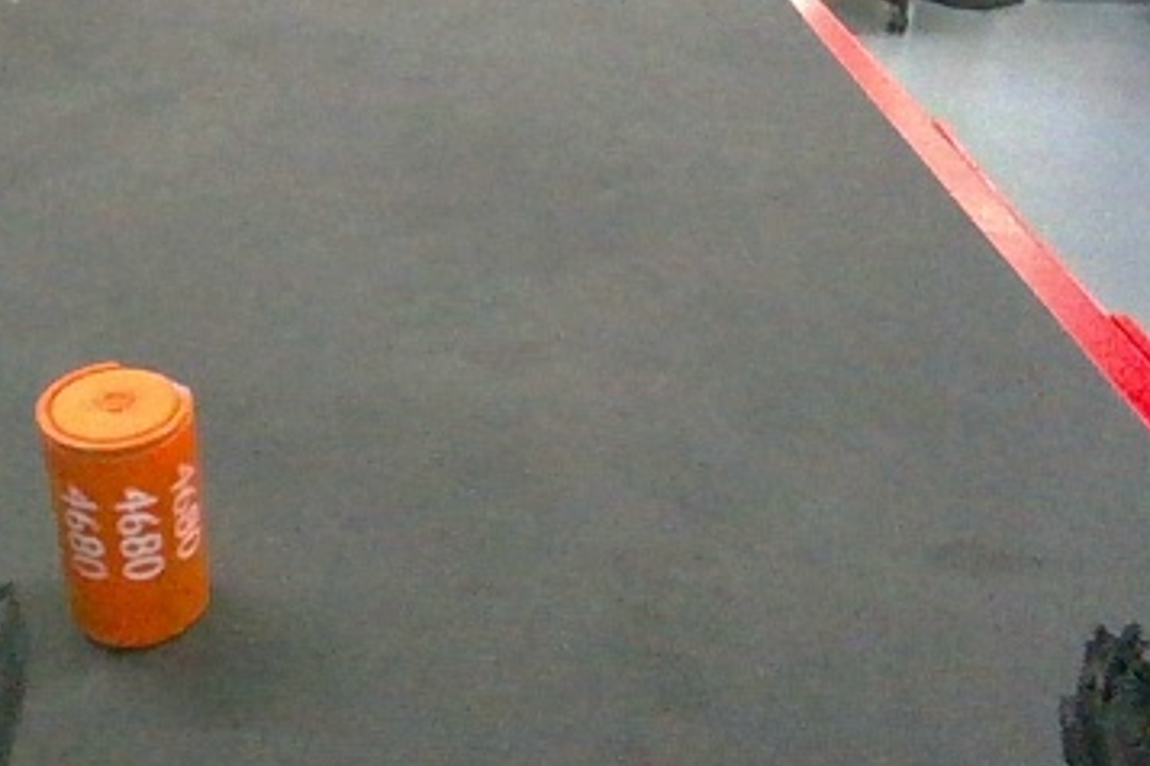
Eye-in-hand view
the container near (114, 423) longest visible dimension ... 88 mm
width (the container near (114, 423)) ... 45 mm
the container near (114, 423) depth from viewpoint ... 380 mm
